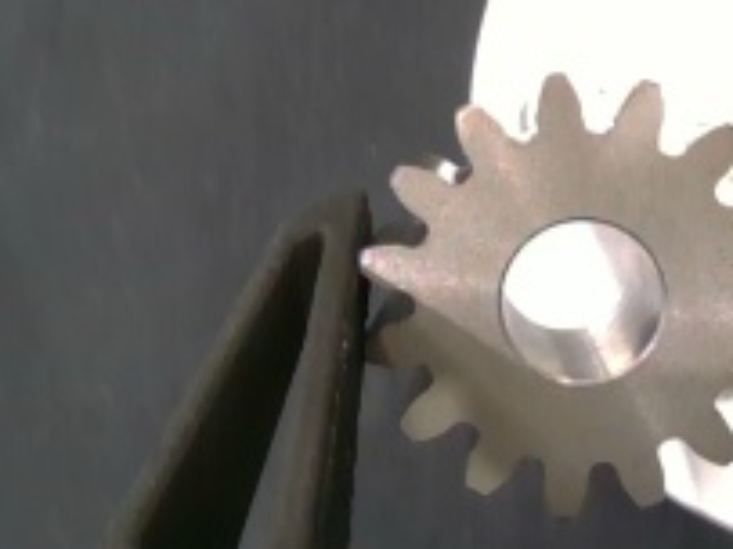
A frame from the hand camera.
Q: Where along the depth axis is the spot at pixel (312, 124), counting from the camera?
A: 7.7 inches
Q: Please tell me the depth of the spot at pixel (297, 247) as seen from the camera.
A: 4.2 inches
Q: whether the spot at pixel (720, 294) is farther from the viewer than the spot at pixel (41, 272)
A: No
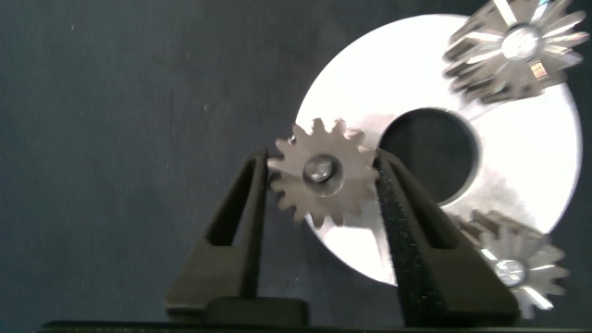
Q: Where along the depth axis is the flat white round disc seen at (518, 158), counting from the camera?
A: 5.7 inches
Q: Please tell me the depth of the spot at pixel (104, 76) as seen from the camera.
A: 6.8 inches
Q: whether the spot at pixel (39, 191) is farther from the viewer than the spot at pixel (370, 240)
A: Yes
